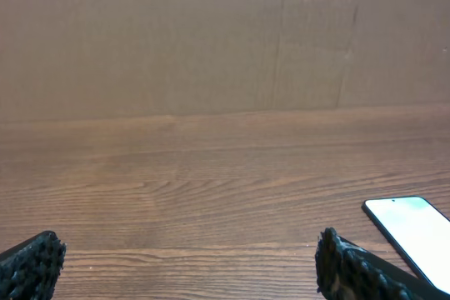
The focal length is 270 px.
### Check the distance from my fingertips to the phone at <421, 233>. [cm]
31.4 centimetres.

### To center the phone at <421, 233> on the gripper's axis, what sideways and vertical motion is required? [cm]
Right: 24.3 centimetres, then down: 13.3 centimetres.

